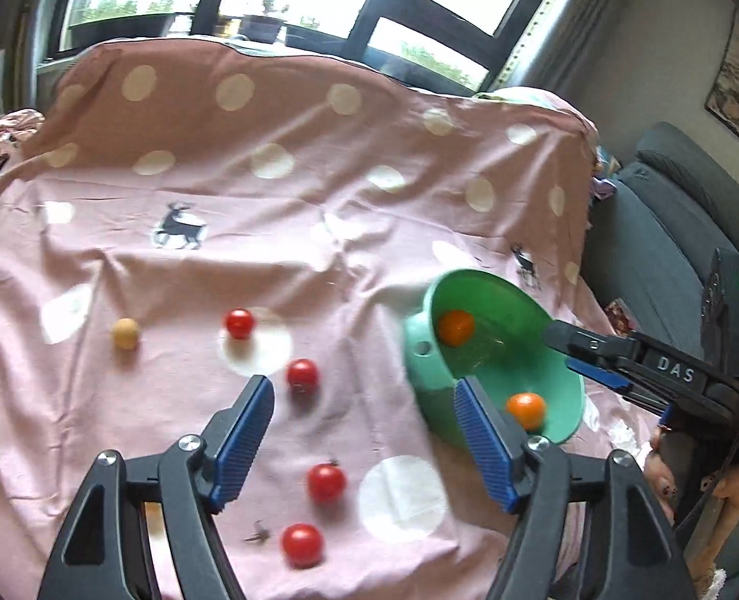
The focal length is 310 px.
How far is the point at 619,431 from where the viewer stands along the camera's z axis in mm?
372

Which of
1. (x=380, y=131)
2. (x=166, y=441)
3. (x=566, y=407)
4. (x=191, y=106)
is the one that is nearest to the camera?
(x=166, y=441)

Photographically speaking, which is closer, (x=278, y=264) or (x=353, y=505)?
(x=353, y=505)

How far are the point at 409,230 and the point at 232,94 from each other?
1.281 feet

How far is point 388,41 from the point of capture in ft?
3.135

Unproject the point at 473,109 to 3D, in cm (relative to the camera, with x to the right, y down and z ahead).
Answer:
(23.0, -42.2, 57.3)

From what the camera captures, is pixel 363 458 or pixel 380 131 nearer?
pixel 363 458

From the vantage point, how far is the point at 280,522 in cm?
17.3

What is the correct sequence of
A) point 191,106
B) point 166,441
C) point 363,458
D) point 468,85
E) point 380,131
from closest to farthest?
point 166,441, point 363,458, point 191,106, point 380,131, point 468,85

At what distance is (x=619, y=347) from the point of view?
121 mm

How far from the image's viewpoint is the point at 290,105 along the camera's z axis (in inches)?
17.93

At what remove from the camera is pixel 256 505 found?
176mm

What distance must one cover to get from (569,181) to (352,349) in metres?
0.636

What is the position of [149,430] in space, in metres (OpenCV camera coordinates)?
(-0.166, 0.099, 0.178)

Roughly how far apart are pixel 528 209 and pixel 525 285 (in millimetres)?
169

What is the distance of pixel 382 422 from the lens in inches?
9.58

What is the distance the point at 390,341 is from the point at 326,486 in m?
0.142

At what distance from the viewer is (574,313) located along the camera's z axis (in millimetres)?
591

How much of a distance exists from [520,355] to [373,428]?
22.5 cm

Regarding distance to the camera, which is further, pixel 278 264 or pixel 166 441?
pixel 278 264

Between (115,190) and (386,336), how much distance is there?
1.367 feet

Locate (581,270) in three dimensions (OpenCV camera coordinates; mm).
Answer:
(526, -72, 648)

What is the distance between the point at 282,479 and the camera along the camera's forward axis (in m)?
0.197
